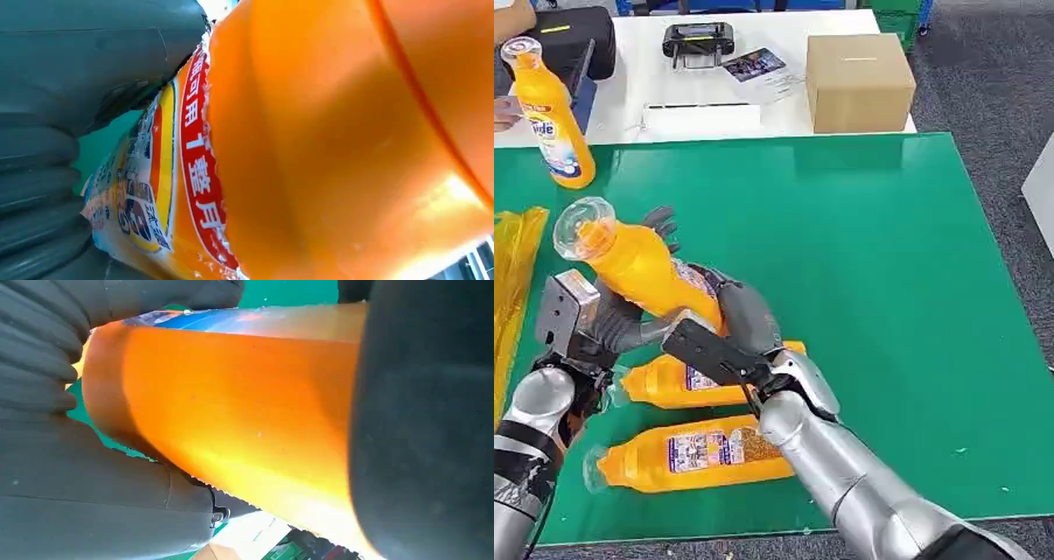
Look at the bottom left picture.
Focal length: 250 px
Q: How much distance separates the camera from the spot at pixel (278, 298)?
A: 332 mm
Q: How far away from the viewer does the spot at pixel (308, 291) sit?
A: 356 mm
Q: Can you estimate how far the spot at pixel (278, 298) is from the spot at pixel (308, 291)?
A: 56 mm
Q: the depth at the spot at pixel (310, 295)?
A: 362 mm
